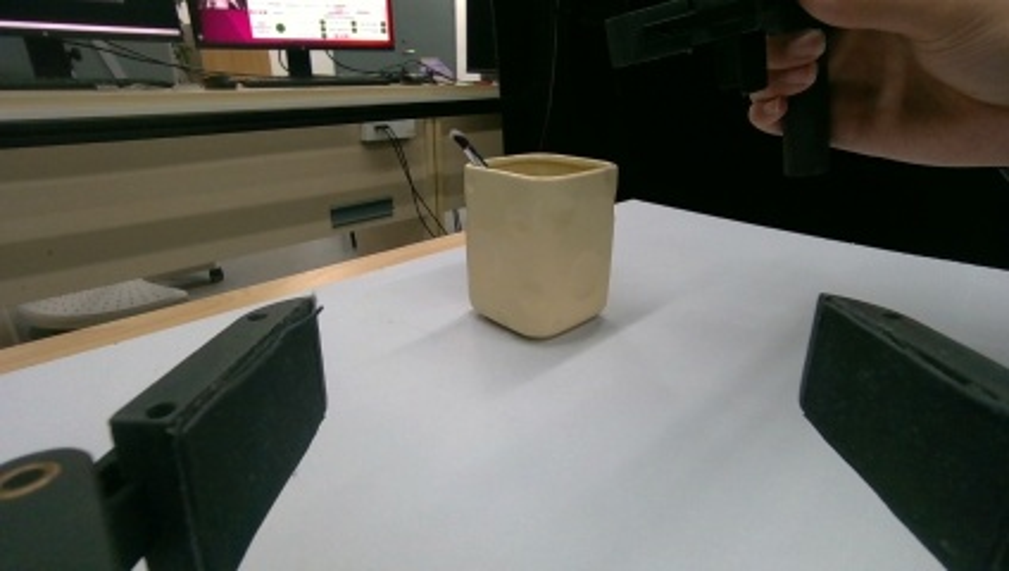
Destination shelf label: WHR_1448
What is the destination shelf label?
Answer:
WHR_1448
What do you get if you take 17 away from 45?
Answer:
Taking 17 away from 45 leaves 28.
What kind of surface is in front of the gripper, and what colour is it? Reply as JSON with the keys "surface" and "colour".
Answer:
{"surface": "table", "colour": "white"}
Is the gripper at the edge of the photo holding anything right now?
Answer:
No, its jaws are empty.
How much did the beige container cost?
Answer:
Can't tell from the photo.
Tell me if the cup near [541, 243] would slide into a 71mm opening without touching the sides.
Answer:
Nope.
